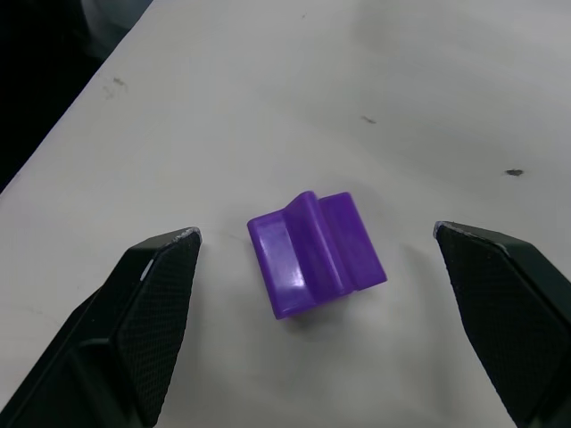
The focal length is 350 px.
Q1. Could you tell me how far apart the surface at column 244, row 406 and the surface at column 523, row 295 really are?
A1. 3.0 in.

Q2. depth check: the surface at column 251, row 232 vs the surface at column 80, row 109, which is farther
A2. The surface at column 80, row 109.

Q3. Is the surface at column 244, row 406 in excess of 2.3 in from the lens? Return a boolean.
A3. True

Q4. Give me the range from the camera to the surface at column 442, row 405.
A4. 4.0 in.

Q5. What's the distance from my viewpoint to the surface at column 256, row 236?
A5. 3.7 in.

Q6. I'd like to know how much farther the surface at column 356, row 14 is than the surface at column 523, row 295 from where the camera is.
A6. 3.6 in.

